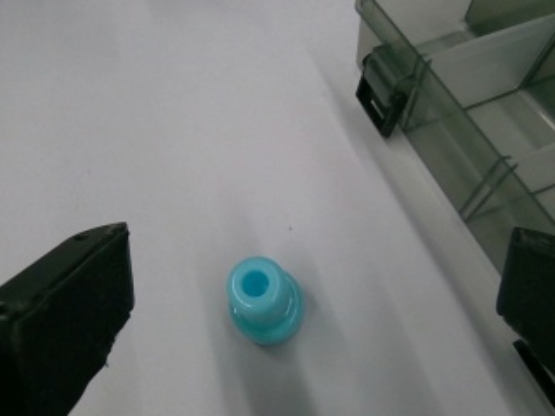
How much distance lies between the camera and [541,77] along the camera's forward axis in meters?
0.165

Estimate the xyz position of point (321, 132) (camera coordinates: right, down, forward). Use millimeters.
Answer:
(21, -35, 176)

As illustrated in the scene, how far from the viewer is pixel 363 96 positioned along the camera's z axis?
17.2 cm

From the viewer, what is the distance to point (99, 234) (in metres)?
0.080

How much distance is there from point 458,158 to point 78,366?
0.128 meters

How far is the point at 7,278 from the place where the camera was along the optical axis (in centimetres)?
15.7

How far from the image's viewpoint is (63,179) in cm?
17.7

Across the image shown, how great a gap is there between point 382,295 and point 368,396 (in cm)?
3.5

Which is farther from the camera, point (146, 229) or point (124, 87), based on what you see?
point (124, 87)

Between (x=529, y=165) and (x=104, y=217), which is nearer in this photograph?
(x=529, y=165)

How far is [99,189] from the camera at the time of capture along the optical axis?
0.172 meters

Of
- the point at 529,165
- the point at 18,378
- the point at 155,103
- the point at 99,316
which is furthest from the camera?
the point at 155,103

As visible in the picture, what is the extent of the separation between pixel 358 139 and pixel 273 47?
0.075m

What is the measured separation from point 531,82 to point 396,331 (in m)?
0.130

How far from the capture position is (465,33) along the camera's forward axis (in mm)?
194

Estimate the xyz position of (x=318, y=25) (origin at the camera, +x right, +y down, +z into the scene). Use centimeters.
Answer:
(2.3, -10.2, 21.0)

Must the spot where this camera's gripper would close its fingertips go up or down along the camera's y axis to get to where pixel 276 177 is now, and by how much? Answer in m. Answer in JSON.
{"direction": "up", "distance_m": 0.020}

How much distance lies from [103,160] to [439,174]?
0.152m

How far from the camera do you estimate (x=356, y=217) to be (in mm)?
155

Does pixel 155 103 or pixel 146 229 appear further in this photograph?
pixel 155 103

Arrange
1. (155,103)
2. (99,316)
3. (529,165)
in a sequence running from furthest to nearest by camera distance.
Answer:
(155,103)
(529,165)
(99,316)

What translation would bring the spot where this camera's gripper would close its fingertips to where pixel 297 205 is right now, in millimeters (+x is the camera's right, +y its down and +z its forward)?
(0, -8, 48)

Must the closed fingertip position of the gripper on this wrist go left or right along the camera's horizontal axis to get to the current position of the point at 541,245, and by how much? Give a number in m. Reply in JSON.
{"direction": "right", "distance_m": 0.043}

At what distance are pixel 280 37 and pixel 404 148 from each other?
0.096 m

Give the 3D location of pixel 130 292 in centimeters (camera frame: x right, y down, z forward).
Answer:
(-3.4, 2.0, 8.8)

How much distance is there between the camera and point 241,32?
0.697 feet

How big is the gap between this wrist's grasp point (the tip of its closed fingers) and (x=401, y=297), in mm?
53
